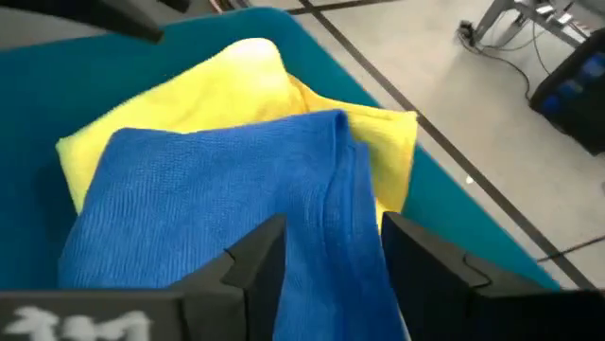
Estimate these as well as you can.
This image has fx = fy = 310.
Vertical direction in the photo, the folded blue microfiber towel at x=209, y=208 to the pale yellow towel at x=218, y=86: up.
For the folded blue microfiber towel at x=209, y=208 to line up with the gripper, a person would need to move it in this view to the right.
The gripper lines up with the pale yellow towel at x=218, y=86 by moving to the left.
